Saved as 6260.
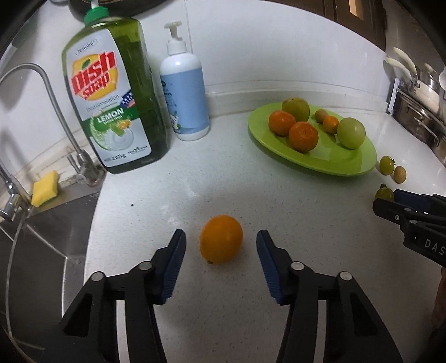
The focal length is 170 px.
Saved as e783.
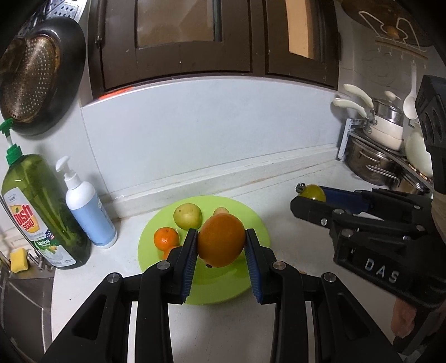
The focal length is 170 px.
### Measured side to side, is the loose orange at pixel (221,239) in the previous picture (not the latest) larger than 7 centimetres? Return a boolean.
false

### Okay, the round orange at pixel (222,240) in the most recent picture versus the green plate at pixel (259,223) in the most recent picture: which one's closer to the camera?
In the depth comparison of the round orange at pixel (222,240) in the most recent picture and the green plate at pixel (259,223) in the most recent picture, the closer one is the round orange.

